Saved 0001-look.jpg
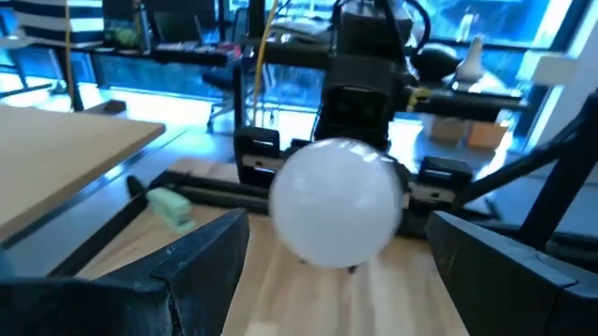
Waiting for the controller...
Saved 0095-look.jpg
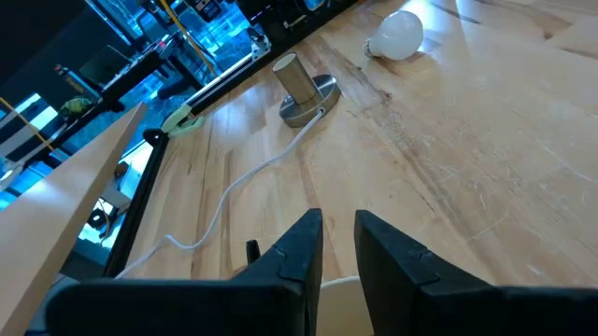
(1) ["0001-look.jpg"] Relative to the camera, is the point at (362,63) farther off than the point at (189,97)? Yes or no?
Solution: No.
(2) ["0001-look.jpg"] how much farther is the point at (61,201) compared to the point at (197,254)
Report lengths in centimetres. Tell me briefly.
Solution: Roughly 45.7 centimetres.
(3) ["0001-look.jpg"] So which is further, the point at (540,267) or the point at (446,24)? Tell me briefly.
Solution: The point at (446,24), it's more distant.
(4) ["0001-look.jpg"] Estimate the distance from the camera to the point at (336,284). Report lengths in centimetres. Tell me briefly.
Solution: It's about 46.7 centimetres away.
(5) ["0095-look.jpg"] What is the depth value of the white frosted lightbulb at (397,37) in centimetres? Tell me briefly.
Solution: The white frosted lightbulb at (397,37) sits about 38.1 centimetres away.
